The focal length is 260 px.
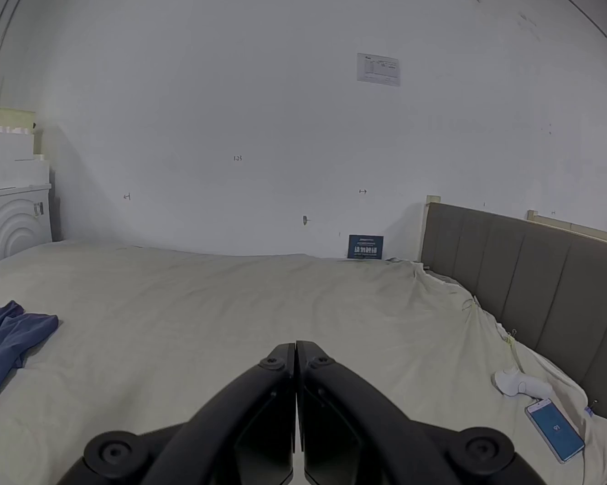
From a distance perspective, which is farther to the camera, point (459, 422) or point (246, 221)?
point (246, 221)

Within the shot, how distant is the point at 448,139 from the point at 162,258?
1.514 meters

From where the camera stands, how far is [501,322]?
1.834 feet

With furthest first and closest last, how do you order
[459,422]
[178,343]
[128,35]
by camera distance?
[128,35] > [178,343] > [459,422]

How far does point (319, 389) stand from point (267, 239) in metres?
1.198

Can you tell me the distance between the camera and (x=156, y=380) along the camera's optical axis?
38.2 cm

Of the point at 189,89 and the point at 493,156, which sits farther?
the point at 493,156

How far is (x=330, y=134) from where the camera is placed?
3.777 feet

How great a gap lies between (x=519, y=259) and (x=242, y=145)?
117.9cm

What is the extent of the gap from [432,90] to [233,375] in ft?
4.821

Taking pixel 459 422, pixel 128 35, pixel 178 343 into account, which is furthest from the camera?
pixel 128 35

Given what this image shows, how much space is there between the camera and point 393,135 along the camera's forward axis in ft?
3.783

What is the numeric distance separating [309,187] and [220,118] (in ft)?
1.831

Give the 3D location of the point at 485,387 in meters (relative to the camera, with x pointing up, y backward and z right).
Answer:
(-0.285, -0.372, 0.353)

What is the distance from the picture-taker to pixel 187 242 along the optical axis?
125.5 centimetres

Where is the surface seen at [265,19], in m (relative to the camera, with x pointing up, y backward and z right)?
(1.143, -0.994, -0.193)

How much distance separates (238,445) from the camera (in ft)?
0.178

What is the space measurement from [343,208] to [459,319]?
0.759 meters

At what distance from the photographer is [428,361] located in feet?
1.544

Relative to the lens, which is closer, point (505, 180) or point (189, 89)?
point (189, 89)

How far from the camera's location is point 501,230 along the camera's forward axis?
610 millimetres

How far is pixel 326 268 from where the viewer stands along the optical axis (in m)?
1.063

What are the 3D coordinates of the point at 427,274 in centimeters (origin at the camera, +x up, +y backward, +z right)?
(-13.0, -96.6, 49.9)
